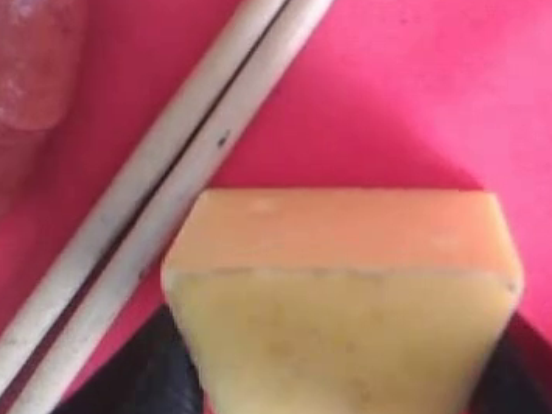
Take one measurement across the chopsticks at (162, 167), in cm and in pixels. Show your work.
Real size ≈ 1.4 cm
Edge pixels: (135, 148), (198, 193)
Size in the image = √((198 − 135)² + (193 − 148)²) = 77 px
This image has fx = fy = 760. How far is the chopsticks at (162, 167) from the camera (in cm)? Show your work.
Depth = focal length × real size ÷ size in the image = 760 × 1.4 ÷ 77 = 13.8 cm
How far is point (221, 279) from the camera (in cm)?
10.5
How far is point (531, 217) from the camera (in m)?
0.134
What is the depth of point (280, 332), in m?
0.108
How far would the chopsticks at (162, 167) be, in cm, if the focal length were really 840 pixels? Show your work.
Depth = focal length × real size ÷ size in the image = 840 × 1.4 ÷ 77 = 15.3 cm
